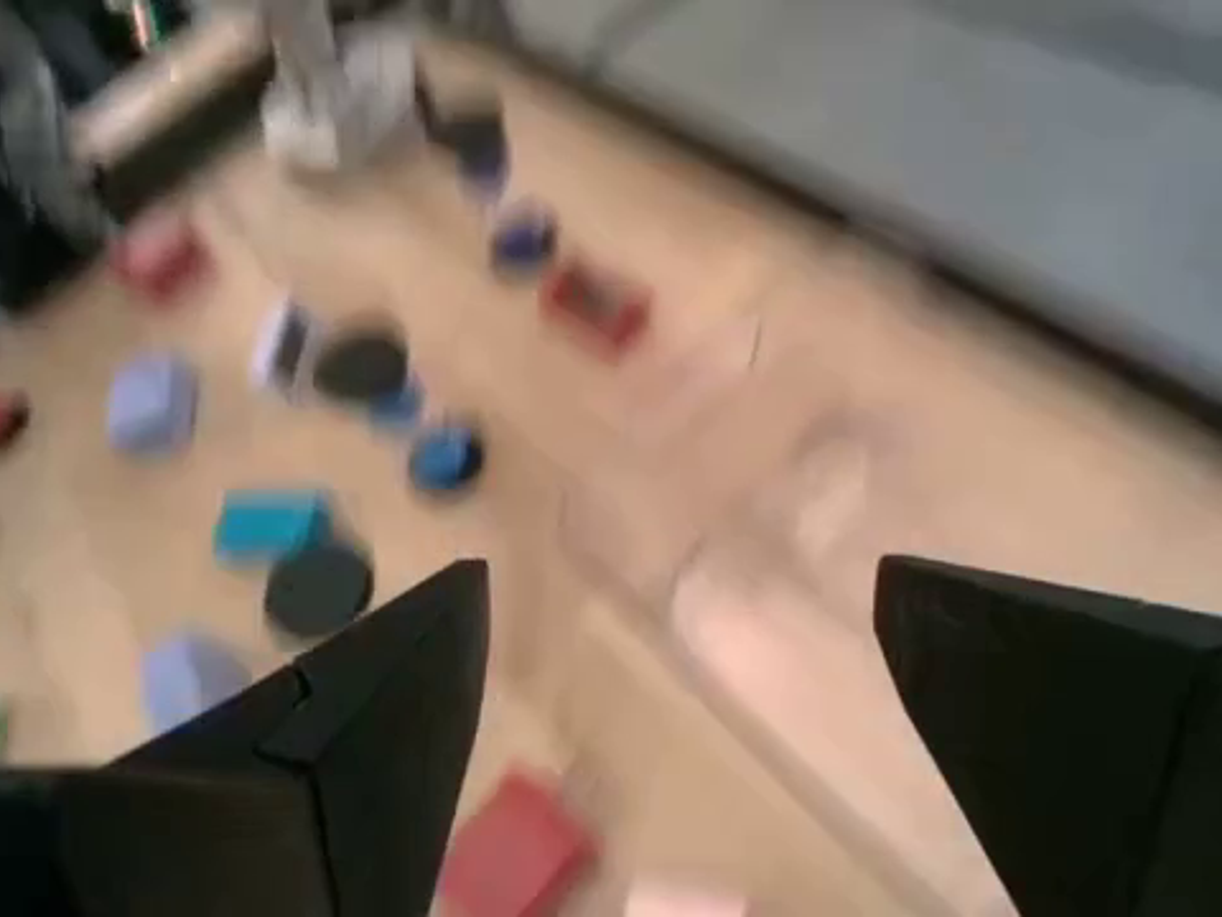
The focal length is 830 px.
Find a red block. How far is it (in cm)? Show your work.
Location: (156, 258)
Opposite edges: (130, 284), (189, 225)
Span in the image = sqrt((189 - 130)^2 + (284 - 225)^2) = 83 px
True span: about 6.0 cm
Distance from the camera = focal length * true span / span in the image = 830 * 6.0 / 83 = 60.0 cm
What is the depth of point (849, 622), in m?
0.360
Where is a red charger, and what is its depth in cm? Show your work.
Location: (594, 301)
Opposite edges: (575, 335), (615, 275)
Span in the image = sqrt((615 - 575)^2 + (335 - 275)^2) = 72 px
True span: about 4.1 cm
Distance from the camera = focal length * true span / span in the image = 830 * 4.1 / 72 = 47.3 cm
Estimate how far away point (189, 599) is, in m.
0.460
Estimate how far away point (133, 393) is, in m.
0.515
